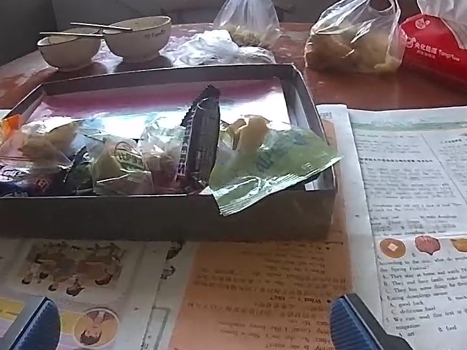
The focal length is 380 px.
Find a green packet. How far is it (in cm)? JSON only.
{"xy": [250, 172], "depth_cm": 22.4}
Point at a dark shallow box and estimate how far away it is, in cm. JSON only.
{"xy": [294, 213], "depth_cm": 22.3}
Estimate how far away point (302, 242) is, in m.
0.24
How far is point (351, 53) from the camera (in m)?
0.45
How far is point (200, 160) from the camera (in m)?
0.24
